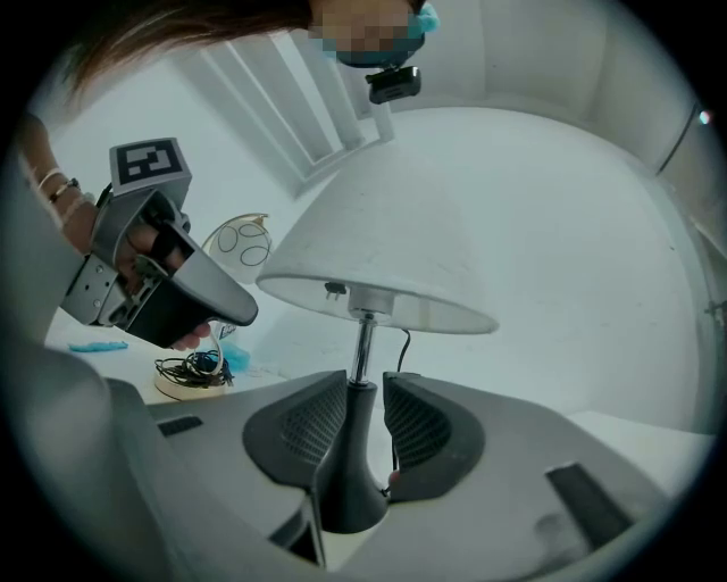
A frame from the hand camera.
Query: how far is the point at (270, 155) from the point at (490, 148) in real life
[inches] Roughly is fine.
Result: The distance is about 38 inches.
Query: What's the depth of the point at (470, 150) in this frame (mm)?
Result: Close to 564 millimeters.
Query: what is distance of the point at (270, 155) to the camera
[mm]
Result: About 541 millimeters from the camera.
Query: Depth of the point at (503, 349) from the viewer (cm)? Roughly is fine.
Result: Maybe 32 centimeters.
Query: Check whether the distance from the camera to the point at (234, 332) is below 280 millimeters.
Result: no
